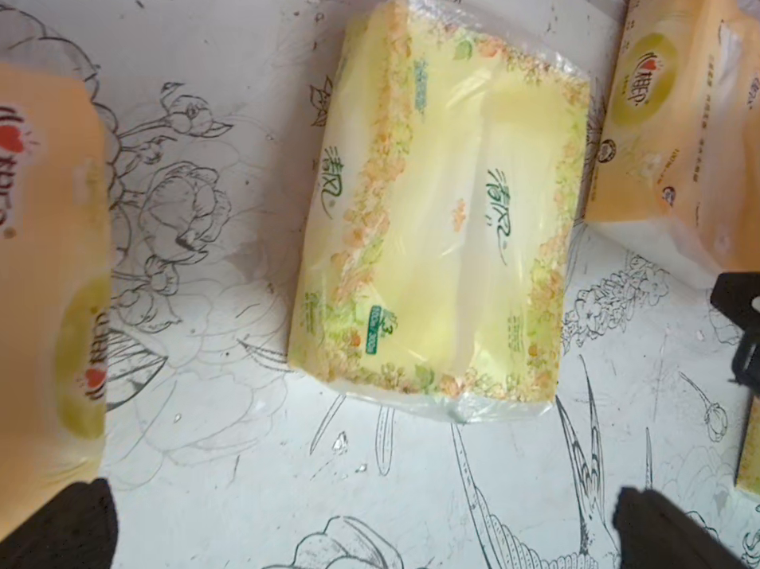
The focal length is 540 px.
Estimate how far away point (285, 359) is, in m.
0.195
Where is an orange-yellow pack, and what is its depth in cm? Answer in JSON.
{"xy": [686, 174], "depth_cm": 24.6}
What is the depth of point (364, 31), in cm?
18.6
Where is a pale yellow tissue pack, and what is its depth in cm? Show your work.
Position in the image: (430, 287)
Edges: (415, 410), (474, 16)
Size in the image = sqrt((474 - 415)^2 + (410 - 16)^2) = 398 px
Real size ≈ 12.8 cm
Distance = focal length * real size / size in the image = 540 * 12.8 / 398 = 17.4 cm
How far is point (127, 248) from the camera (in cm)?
17.3
